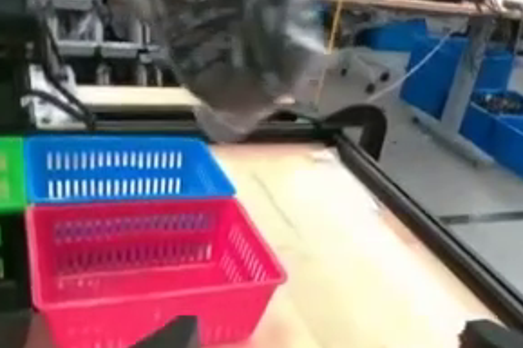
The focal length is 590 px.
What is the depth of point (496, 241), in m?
2.264
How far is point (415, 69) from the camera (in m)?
3.251
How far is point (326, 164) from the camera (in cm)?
66.5
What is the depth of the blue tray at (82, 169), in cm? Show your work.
Actual size ≈ 15.5 cm
Edge pixels: (26, 170), (221, 170)
Size in pixels = 221 − 26 = 195 px
Distance from the camera = focal length × actual size / size in pixels = 590 × 15.5 / 195 = 46.9 cm
